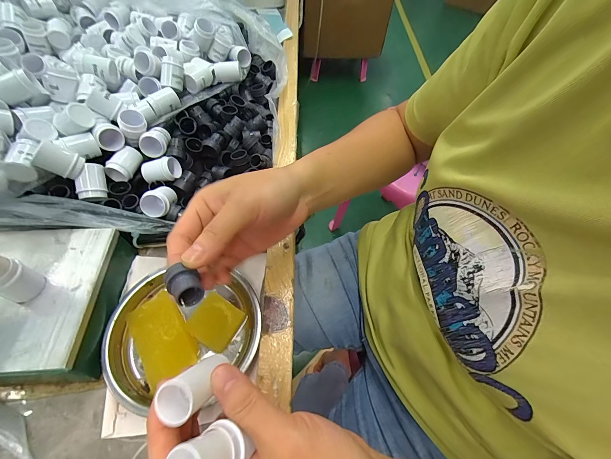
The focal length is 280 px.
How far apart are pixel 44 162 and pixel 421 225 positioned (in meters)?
0.362

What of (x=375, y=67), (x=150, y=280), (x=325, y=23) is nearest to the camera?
(x=150, y=280)

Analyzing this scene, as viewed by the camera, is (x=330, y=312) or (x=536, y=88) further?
(x=330, y=312)

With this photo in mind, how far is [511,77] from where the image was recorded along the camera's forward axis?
0.623 ft

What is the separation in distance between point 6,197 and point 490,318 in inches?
16.74

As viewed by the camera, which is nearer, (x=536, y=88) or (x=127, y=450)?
(x=536, y=88)

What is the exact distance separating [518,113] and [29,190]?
1.352 feet

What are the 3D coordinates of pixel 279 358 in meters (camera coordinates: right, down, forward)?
(-0.022, 0.109, 0.237)

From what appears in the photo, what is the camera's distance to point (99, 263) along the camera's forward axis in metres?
0.249

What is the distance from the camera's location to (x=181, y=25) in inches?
16.80

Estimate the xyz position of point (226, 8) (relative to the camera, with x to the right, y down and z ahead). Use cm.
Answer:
(-12.7, -35.6, 45.0)

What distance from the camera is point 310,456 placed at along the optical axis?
5.37 inches

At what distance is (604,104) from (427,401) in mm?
291

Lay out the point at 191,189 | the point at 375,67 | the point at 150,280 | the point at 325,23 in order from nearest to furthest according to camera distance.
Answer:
the point at 150,280, the point at 191,189, the point at 325,23, the point at 375,67

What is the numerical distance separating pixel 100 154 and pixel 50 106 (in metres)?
0.088

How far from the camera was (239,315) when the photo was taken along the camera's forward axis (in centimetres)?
26.5

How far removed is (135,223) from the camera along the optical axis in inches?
11.00

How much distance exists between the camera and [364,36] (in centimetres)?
142.7

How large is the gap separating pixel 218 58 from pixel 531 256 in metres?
0.448

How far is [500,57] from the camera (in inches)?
8.22

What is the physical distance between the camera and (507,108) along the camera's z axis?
19.3 centimetres

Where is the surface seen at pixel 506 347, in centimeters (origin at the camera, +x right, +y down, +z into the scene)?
(13.5, 7.9, 18.8)

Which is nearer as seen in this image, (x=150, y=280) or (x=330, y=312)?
(x=150, y=280)
